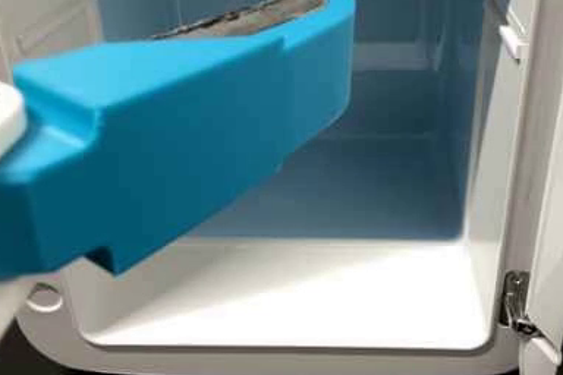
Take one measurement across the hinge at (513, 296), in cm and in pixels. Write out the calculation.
Actual size ≈ 2.8 cm
Opposite edges: (509, 271), (520, 333)
Size in the image = sqrt((520 - 509)^2 + (333 - 271)^2) = 63 px
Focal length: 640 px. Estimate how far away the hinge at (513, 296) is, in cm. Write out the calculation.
Depth = focal length * actual size / size in the image = 640 * 2.8 / 63 = 28.4 cm
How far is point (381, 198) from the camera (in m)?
0.433
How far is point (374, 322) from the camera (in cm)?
34.2
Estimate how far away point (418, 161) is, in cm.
47.3
